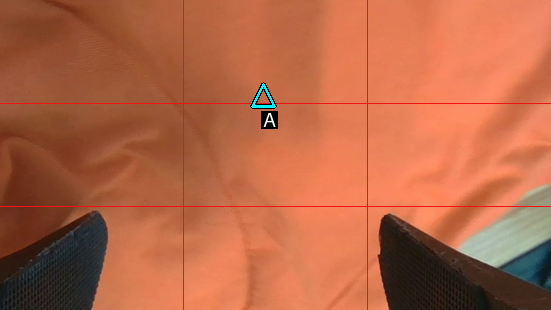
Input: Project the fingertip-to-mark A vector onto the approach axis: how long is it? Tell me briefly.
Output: Estimated 51 millimetres.
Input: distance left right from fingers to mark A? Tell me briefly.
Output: 8 millimetres to the right, approximately.
